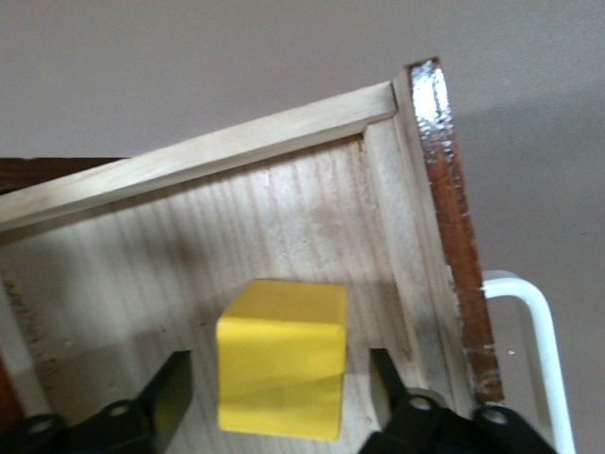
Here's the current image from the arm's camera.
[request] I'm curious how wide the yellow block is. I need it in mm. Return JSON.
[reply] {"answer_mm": 49}
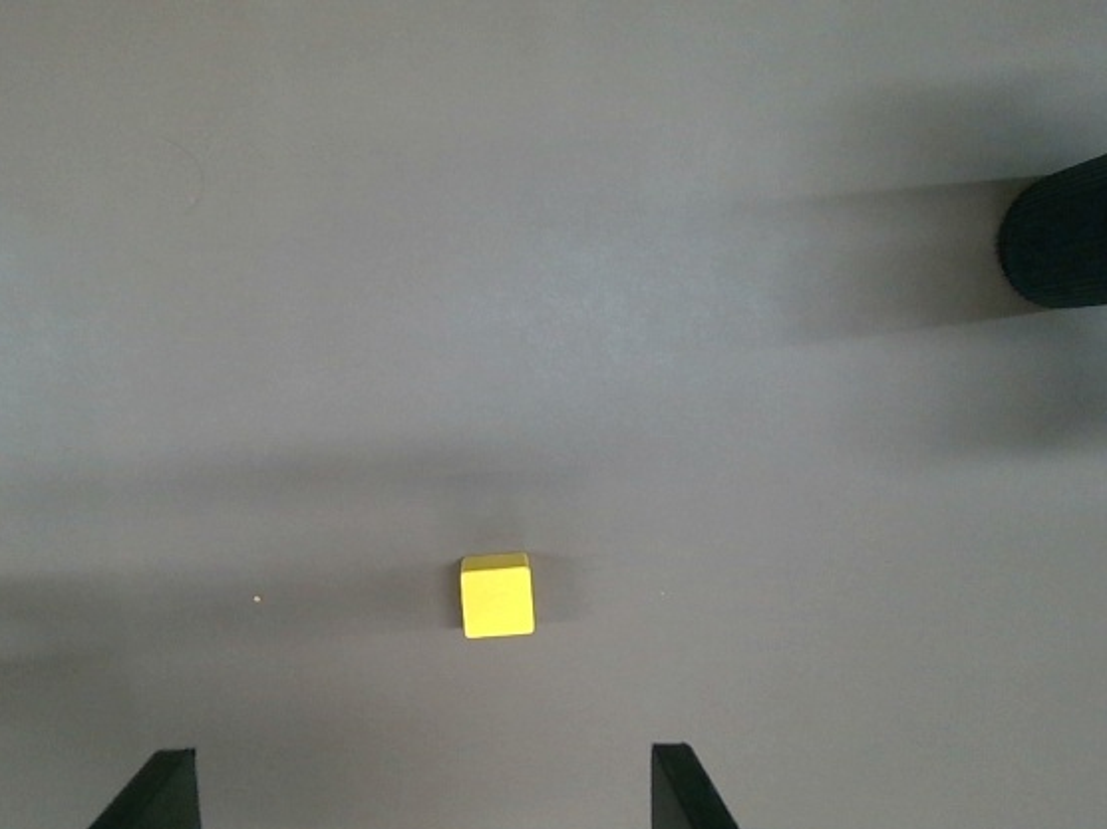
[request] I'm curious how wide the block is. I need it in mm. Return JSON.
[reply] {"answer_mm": 52}
